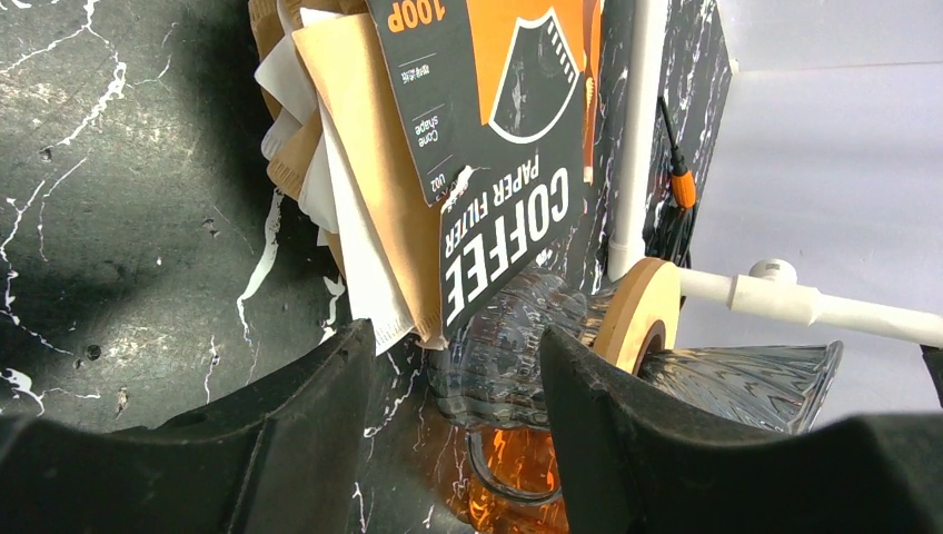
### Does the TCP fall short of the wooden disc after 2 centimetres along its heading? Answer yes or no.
yes

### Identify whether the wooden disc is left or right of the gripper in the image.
right

